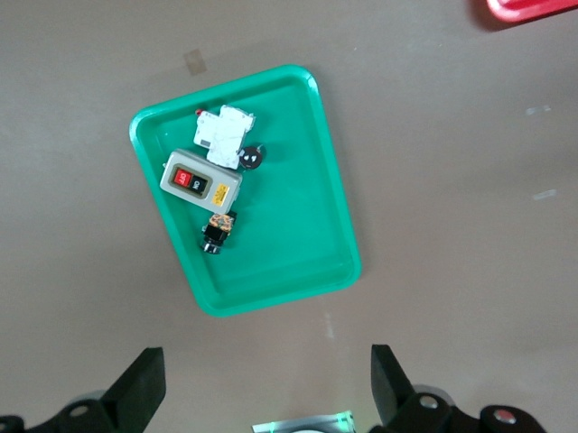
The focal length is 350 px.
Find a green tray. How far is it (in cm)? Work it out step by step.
Location: (290, 250)
Endpoints: (216, 85), (281, 302)
Apparent span = √((281 - 216)² + (302 - 85)²) = 227 px
Physical span ≈ 33.5 cm
Distance from the camera = focal length × physical span / apparent span = 350 × 33.5 / 227 = 51.7 cm
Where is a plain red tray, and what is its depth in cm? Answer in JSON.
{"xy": [512, 15], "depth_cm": 43.1}
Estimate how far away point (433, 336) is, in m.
0.600
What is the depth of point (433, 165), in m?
0.509
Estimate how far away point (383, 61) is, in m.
0.466
